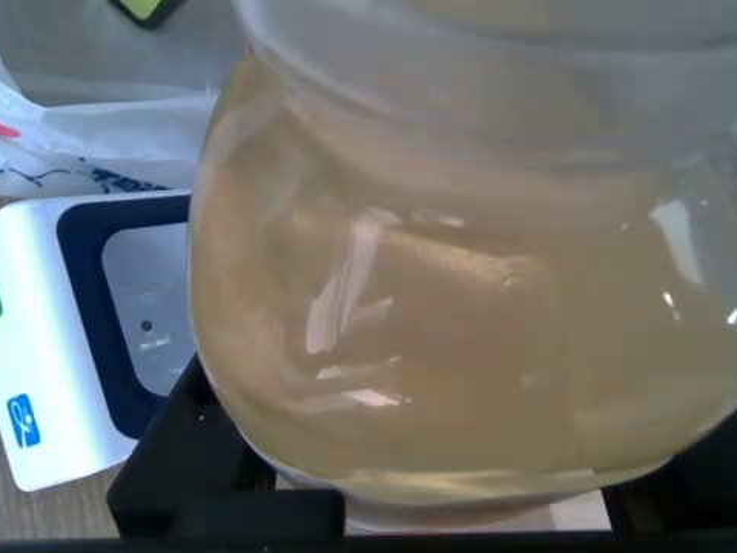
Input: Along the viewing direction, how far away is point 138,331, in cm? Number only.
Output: 17.6
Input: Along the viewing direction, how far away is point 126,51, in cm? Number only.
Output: 27.0
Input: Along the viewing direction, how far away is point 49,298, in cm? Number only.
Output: 16.5
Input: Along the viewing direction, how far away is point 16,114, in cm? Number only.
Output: 16.2
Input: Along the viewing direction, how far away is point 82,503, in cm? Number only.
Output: 18.4
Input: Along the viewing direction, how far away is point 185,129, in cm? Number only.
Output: 20.8
